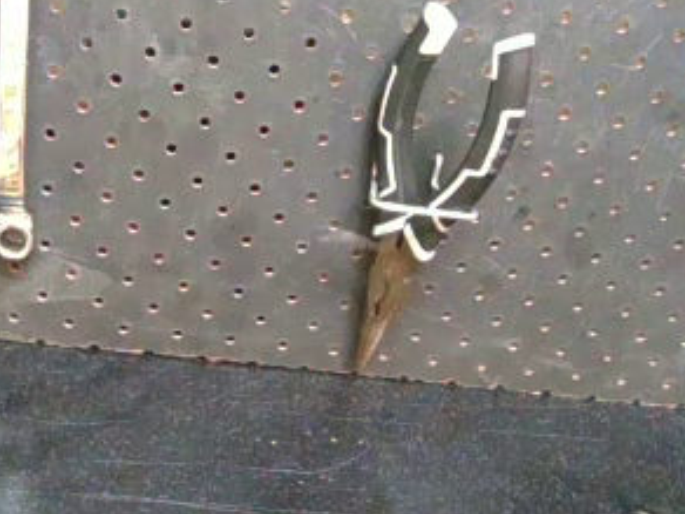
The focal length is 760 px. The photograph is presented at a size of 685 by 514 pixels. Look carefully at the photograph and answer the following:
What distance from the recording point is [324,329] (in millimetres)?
375

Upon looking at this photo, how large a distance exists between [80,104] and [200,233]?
77 mm

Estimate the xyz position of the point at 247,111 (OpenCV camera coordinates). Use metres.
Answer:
(-0.041, -0.062, 0.324)

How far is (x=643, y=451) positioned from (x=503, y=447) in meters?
0.07

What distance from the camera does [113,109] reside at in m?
0.31

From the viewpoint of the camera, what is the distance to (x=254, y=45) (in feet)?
1.03

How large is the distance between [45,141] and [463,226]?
0.19 metres

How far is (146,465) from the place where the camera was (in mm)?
300

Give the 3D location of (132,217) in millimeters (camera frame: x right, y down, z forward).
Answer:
(-95, -18, 334)

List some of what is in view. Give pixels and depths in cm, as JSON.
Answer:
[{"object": "long silver wrench", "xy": [12, 48], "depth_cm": 29.2}]

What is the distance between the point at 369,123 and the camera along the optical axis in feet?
1.10

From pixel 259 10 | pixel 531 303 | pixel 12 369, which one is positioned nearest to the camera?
pixel 259 10

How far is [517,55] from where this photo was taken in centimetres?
30.6

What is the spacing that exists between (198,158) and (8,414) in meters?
0.14

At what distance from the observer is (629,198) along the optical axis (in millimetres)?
372

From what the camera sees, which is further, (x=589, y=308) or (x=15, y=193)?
(x=589, y=308)

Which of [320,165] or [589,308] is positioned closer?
[320,165]

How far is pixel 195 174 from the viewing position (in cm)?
33.1
